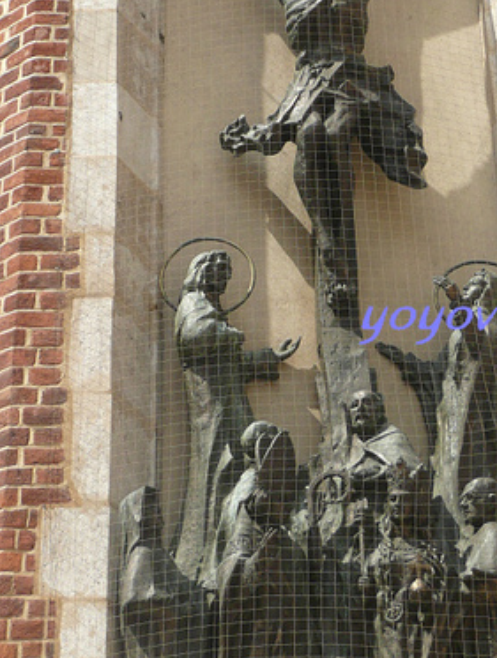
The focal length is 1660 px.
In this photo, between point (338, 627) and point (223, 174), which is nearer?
point (338, 627)

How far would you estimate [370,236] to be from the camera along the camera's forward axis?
731 centimetres

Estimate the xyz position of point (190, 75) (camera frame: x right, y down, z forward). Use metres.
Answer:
(-0.27, -1.17, 7.65)

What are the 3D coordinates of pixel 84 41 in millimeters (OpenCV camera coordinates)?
(-724, -1265, 7330)

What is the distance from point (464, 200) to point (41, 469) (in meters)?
2.31

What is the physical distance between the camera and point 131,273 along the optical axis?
6999 mm

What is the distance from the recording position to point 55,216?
6.94 meters

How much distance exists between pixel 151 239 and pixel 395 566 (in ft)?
6.34

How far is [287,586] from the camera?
20.1 ft

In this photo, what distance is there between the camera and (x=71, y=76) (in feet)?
23.8

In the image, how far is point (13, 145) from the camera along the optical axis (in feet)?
23.3

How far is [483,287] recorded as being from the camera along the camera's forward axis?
6.91 m

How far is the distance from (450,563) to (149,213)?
2.08 m

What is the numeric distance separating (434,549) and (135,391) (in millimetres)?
1427

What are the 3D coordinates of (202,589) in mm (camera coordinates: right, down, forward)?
(-171, 970, 6195)

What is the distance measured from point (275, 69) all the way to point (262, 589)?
2705mm

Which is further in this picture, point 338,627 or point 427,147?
point 427,147

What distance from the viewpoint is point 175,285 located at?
7.13m

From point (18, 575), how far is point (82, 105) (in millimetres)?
2107

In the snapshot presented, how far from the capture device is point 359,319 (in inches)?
277
